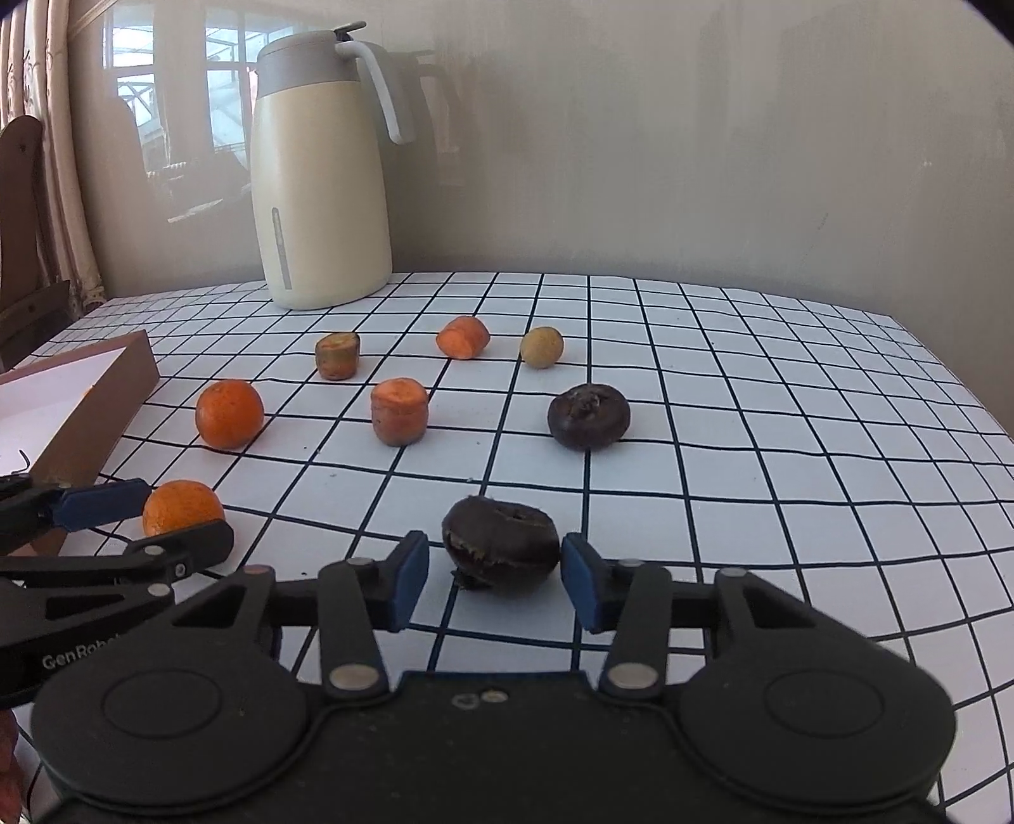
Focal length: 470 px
A gripper starting at the camera moves straight at a fixed speed. Which of the dark fruit seen at <501, 544> or the cream thermos jug takes less time to reach?
the dark fruit
If the small olive-green round fruit seen at <544, 344> were spun around to face directly toward the cream thermos jug, which side of the picture would it be facing, right or left?
left
If this image were shown on a transparent display and viewed from its front, is the small olive-green round fruit seen at <544, 344> to the left or right of the cream thermos jug?
right
If a depth map placed the dark fruit seen at <501, 544> at the distance where the cream thermos jug really is, would the mapped distance for the dark fruit seen at <501, 544> be too high or too low?
too high
